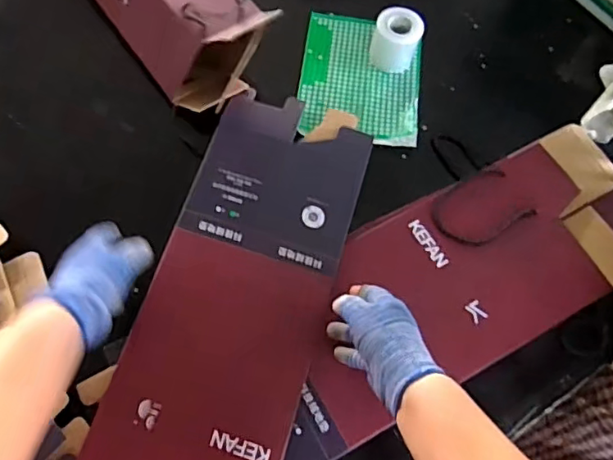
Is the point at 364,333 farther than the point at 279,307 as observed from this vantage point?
No

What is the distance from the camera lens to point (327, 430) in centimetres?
59.2

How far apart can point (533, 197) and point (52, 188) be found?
0.58 metres

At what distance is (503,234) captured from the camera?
2.195 feet

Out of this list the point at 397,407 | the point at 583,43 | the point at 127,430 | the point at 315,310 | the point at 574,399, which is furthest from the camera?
the point at 583,43

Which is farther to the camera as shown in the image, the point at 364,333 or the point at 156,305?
the point at 156,305

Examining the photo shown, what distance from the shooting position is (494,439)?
43.3 cm

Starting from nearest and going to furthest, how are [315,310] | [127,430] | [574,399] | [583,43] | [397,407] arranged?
[397,407] → [127,430] → [315,310] → [574,399] → [583,43]

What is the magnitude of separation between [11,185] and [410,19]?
542mm

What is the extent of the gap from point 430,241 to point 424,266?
0.103 feet

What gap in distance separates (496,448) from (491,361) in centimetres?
20.7

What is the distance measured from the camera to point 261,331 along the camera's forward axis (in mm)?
617

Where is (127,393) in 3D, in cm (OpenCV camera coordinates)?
(-18.7, 16.9, 56.7)

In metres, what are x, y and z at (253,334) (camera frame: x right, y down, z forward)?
(-0.060, 0.115, 0.615)

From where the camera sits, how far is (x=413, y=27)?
713 millimetres

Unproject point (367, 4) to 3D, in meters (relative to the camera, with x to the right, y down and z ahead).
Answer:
(0.090, -0.339, 0.821)

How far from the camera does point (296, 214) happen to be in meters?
0.66

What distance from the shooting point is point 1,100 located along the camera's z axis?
0.73 m

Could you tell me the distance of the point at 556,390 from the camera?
24.79 inches

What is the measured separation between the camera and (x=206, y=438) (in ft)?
1.85

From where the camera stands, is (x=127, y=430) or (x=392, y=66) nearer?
(x=127, y=430)

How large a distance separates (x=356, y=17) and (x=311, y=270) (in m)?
0.39

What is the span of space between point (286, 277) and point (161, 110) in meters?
0.28
